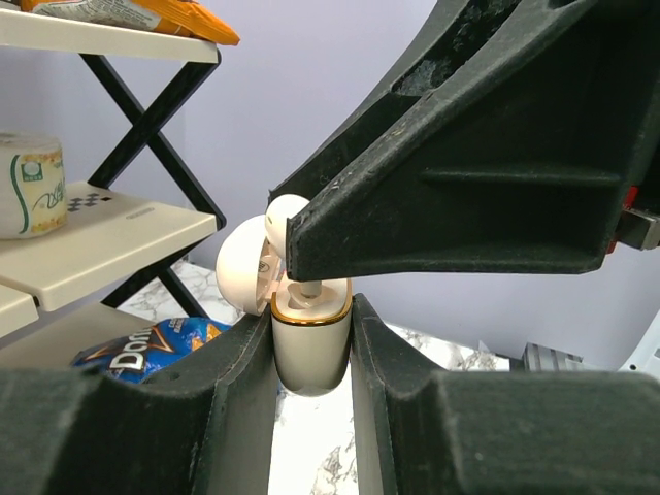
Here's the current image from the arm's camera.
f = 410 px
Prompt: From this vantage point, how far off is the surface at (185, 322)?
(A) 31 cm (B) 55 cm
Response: B

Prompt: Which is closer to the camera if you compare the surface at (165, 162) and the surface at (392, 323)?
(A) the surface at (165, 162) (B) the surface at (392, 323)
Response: A

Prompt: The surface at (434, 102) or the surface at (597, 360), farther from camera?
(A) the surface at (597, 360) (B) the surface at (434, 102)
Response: A

